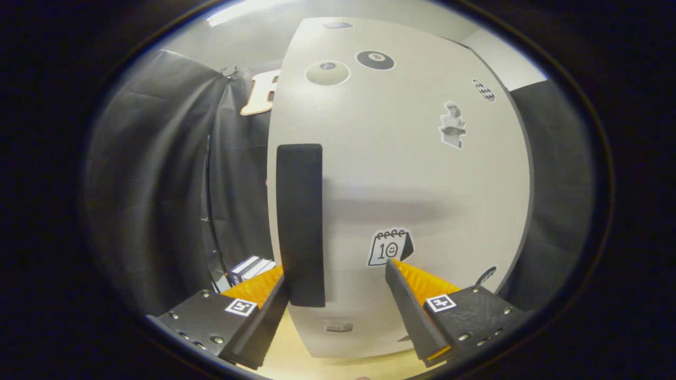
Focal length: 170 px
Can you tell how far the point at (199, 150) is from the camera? 60.4 cm.
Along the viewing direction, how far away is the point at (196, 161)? 59.9 cm.
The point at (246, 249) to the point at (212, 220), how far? 24.4 cm.
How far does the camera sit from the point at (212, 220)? 68.4 cm.
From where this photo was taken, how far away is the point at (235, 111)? 65.0 cm.
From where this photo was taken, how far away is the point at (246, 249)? 72.1 cm.
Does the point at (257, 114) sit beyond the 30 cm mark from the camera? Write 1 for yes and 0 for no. 1
